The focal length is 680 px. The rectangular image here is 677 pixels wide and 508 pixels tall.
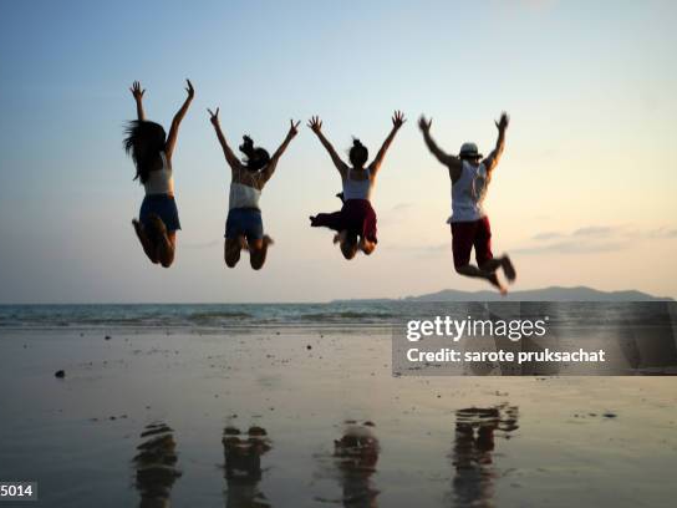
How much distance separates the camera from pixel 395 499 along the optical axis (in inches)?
271

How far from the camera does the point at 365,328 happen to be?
107 feet

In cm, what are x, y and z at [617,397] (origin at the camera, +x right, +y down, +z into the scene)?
(511, 263, 1252)

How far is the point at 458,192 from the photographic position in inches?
398

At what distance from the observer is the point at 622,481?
7571 millimetres

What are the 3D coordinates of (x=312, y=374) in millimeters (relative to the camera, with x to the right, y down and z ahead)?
(-574, 2695, 15202)

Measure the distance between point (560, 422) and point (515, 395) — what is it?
7.56ft

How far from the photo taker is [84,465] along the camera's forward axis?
316 inches

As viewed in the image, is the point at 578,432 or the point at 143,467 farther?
the point at 578,432

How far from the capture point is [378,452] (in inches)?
336

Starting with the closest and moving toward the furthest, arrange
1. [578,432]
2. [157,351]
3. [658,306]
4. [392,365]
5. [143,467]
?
1. [143,467]
2. [578,432]
3. [392,365]
4. [157,351]
5. [658,306]

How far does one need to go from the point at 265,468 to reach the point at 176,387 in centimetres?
576

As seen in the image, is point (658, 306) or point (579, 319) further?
point (658, 306)

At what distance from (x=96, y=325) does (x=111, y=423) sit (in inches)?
1016

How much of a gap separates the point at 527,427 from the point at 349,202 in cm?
448

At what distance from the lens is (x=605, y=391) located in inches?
520

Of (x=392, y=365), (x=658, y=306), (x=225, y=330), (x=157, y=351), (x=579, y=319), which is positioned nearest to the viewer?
(x=392, y=365)

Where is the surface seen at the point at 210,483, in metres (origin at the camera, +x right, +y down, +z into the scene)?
(-1.39, 2.50, 7.35)

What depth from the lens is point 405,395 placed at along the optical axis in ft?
41.0

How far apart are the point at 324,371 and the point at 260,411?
473 centimetres

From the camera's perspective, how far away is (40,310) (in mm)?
61010

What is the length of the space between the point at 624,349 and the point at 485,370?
8813mm

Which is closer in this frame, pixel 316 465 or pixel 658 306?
pixel 316 465
